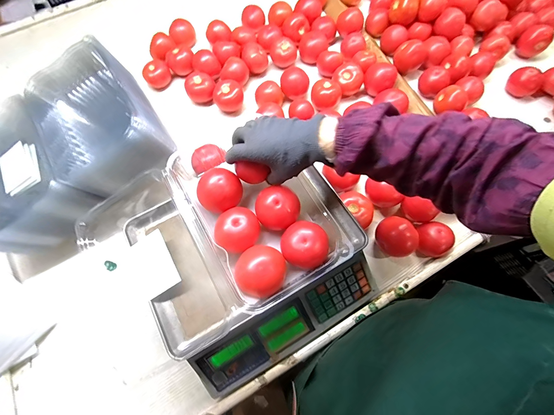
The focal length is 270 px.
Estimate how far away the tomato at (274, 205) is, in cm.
41.5
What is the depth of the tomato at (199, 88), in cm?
67.9
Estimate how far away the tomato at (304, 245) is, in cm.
39.3
